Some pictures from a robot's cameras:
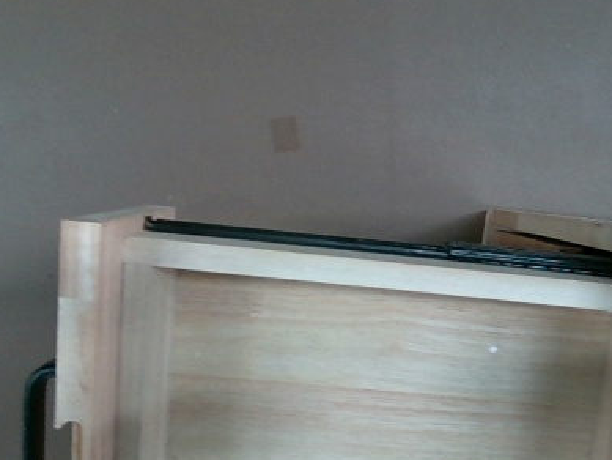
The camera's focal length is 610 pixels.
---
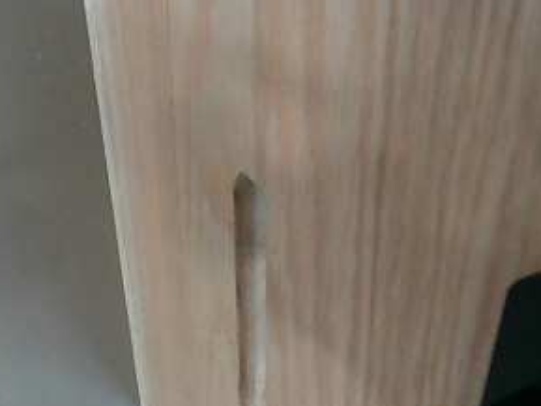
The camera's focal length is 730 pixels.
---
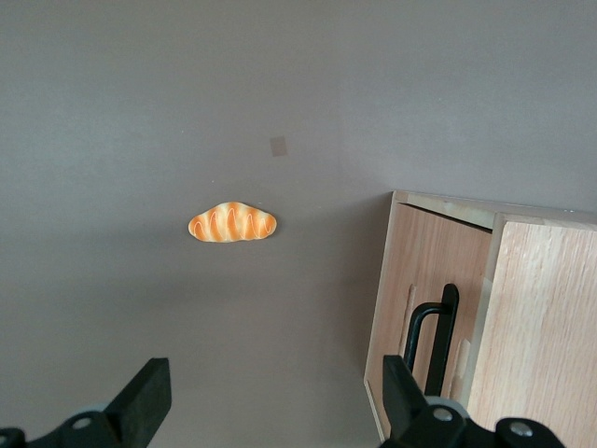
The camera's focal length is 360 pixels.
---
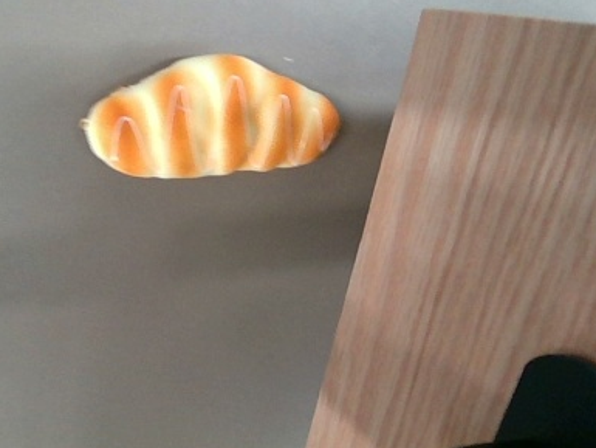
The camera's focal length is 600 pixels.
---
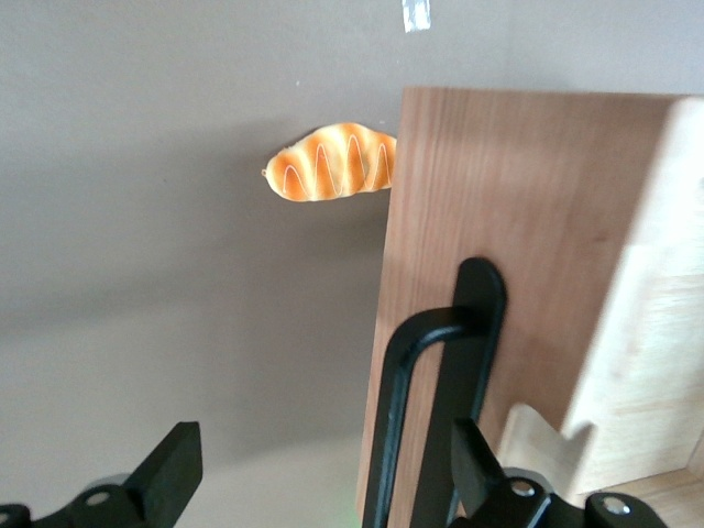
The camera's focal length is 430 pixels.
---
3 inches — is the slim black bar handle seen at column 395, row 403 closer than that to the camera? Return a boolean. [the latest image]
false

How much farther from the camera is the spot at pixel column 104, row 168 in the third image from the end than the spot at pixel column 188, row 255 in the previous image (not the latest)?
8.6 inches

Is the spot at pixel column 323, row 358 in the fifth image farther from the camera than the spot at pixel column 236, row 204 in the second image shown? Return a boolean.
true

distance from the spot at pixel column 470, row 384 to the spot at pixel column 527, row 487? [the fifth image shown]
2.4 inches

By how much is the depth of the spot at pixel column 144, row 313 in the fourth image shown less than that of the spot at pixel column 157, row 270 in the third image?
9.4 inches

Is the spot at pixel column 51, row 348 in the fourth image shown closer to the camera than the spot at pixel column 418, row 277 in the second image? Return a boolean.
false

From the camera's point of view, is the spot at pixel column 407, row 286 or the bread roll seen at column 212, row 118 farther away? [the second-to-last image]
the bread roll seen at column 212, row 118

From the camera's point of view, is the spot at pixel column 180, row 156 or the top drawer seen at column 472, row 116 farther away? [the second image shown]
the spot at pixel column 180, row 156

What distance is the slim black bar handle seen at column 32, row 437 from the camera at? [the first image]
12.0 inches

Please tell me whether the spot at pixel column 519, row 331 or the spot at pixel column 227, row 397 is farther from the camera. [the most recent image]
the spot at pixel column 227, row 397

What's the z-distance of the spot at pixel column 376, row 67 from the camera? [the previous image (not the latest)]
14.3 inches

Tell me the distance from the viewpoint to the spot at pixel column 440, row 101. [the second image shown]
4.8 inches

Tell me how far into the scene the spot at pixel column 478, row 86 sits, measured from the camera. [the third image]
22.2 inches

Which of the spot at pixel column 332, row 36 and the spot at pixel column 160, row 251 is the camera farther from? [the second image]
the spot at pixel column 160, row 251

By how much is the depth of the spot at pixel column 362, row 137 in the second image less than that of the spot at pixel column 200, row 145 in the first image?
16.4 inches

